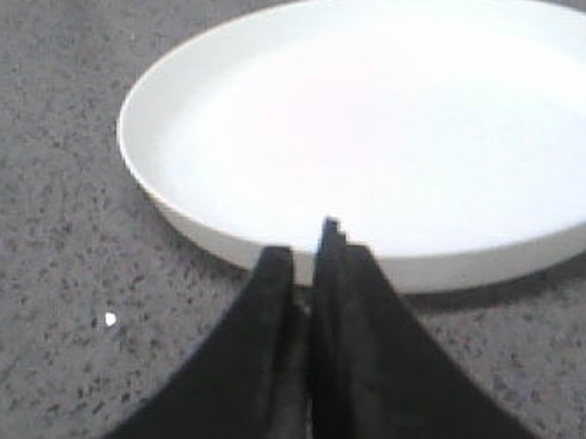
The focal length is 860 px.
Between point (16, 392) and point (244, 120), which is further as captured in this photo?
point (244, 120)

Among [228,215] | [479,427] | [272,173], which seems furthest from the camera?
[272,173]

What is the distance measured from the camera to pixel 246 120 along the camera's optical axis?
12.46 inches

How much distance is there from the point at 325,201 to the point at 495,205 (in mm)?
51

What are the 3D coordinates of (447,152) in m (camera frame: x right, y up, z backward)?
(0.051, 0.022, -0.284)

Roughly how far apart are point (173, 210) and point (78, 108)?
127 millimetres

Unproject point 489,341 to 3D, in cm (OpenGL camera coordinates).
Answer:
(4.7, -2.9, -21.3)

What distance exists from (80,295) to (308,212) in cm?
6.9

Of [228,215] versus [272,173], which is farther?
[272,173]

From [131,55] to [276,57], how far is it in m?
0.074

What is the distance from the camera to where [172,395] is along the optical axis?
3.25 inches

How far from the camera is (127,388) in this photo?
212 millimetres

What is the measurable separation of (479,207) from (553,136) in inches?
1.96

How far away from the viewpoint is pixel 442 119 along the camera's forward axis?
30.3cm

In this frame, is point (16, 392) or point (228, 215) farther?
point (228, 215)

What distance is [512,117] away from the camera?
0.299 metres

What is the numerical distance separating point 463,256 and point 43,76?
0.231 m

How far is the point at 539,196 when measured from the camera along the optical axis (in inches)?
10.16

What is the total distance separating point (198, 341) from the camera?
0.759ft

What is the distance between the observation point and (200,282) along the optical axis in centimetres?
24.3

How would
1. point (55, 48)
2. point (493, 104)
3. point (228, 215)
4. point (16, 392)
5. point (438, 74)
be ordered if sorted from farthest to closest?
point (55, 48), point (438, 74), point (493, 104), point (228, 215), point (16, 392)

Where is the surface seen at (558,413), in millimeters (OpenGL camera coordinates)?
(57, -41, -193)

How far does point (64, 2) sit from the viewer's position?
0.452 metres
